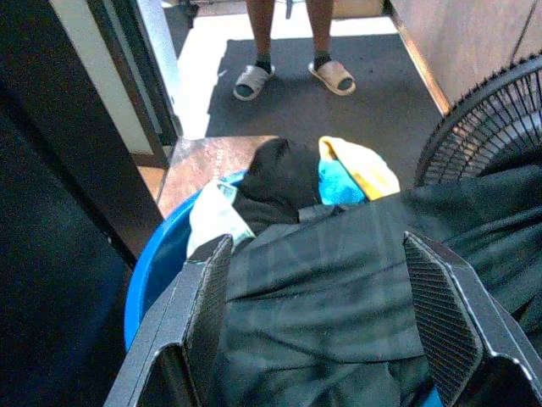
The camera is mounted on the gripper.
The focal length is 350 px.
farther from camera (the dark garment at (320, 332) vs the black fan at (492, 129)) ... The black fan.
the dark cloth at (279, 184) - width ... 8.1cm.
